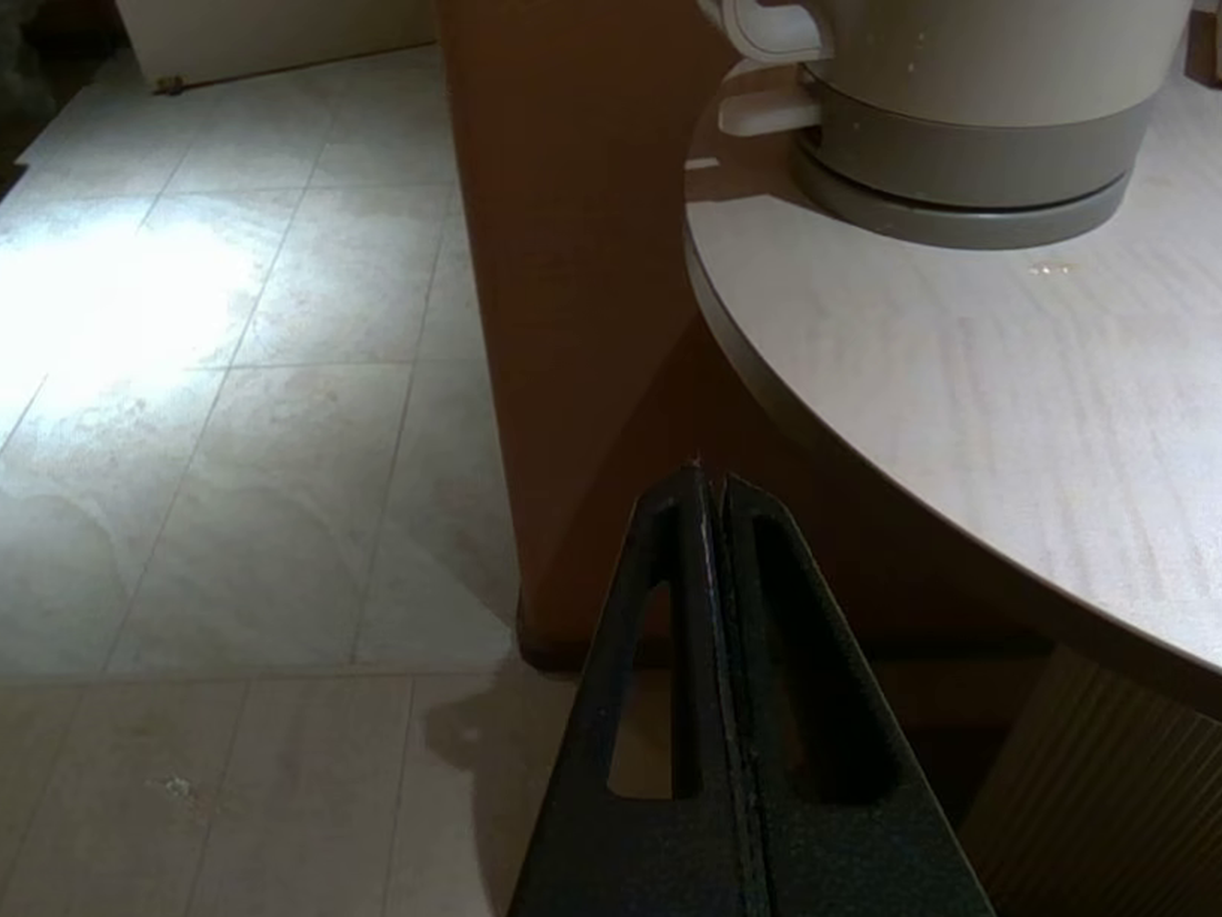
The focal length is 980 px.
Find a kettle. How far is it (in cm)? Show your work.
Pixel: (969, 102)
Edge pixels: (721, 124), (1146, 124)
Size in pixels = 1146 − 721 = 425 px
Physical size ≈ 15.6 cm
Depth = focal length × physical size ÷ size in pixels = 980 × 15.6 ÷ 425 = 36.0 cm
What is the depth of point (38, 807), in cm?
99.2
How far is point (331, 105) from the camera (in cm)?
198.5
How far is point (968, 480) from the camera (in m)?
0.29
